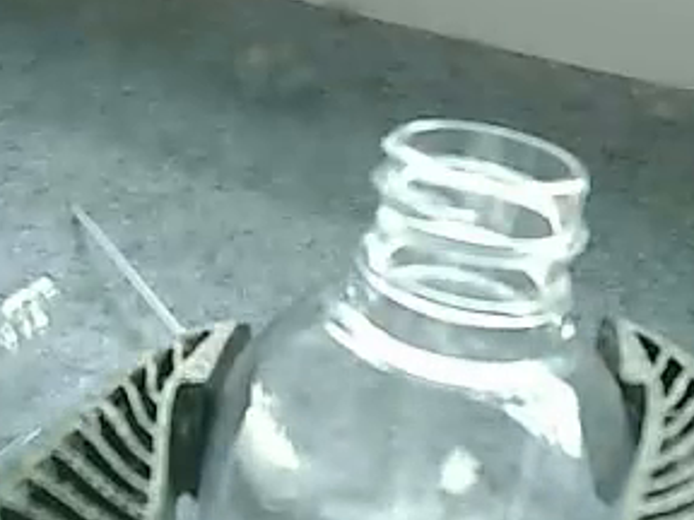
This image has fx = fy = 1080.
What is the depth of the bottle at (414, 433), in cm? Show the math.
Actual size ~ 4.0 cm
Endpoints: (221, 398), (624, 472)
Size in pixels = sqrt((624 - 221)**2 + (472 - 398)**2) = 410 px
Distance = focal length * actual size / size in pixels = 1080 * 4.0 / 410 = 10.5 cm
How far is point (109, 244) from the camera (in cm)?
34.7
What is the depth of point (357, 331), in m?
0.11
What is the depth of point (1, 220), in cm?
37.0
